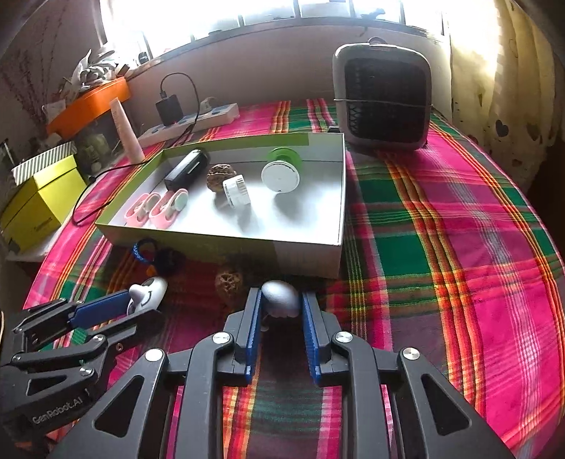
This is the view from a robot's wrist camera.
Question: Which is closer to where the photo was taken from, the surface at 169,203 or the surface at 237,87?
Answer: surface at 169,203

Question: The surface at 378,351 and the surface at 292,142: how much farther off is the second one? I need it in millimetres. Digits only.
Answer: 154

Question: distance from camera to the surface at 270,387? I need it in millimetres. Digits only.
Answer: 98

